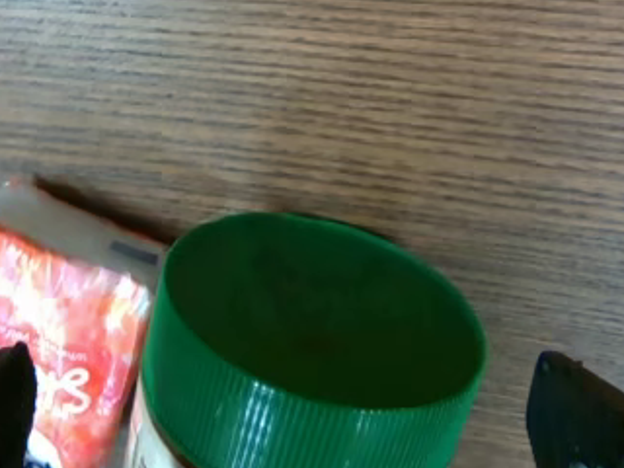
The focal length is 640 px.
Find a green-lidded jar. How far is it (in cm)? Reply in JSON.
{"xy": [314, 351], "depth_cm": 10.5}
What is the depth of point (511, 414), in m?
0.17
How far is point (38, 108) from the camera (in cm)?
16.5
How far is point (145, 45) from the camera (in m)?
0.15
